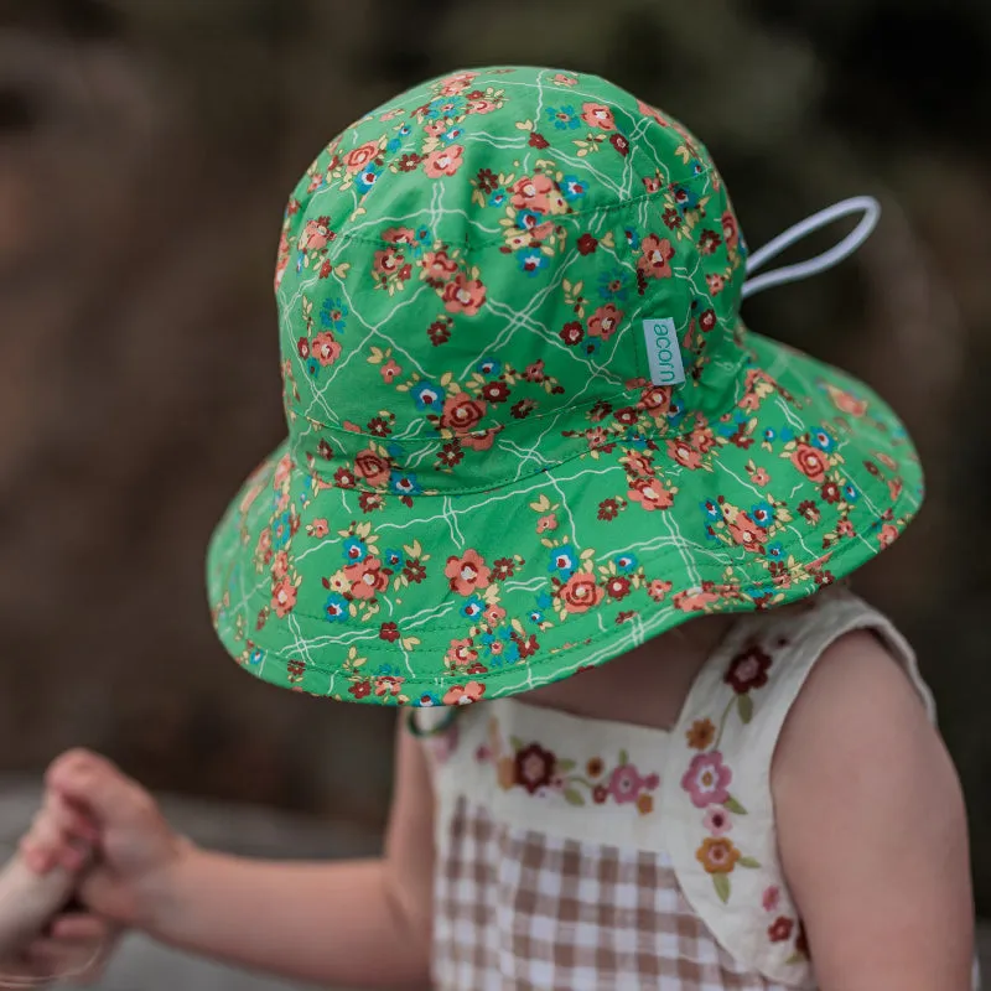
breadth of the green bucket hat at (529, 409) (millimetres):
245
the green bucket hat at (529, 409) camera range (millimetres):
686
